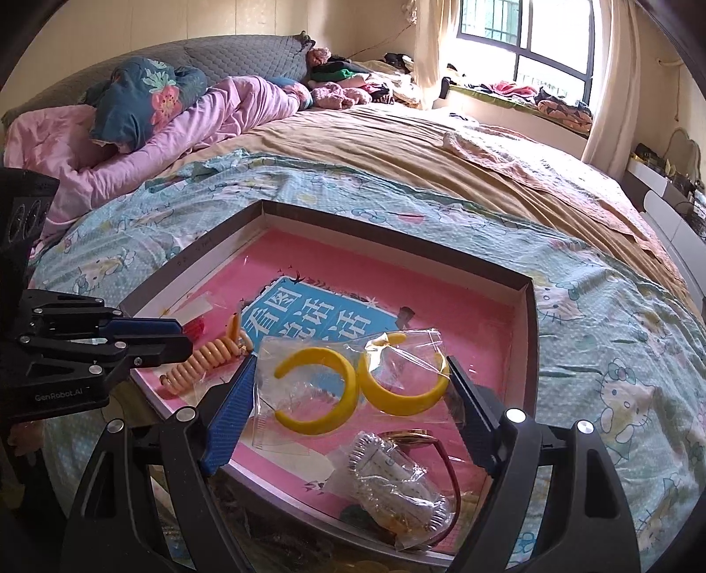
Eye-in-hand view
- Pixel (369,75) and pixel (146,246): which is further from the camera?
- Pixel (369,75) is farther.
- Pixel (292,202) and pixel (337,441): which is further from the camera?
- Pixel (292,202) is farther.
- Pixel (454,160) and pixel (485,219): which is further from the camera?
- Pixel (454,160) is farther.
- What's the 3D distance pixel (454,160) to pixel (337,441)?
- 633 millimetres
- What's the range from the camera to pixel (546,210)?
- It's 398 millimetres away.
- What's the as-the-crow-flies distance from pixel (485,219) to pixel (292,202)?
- It's about 284 millimetres.
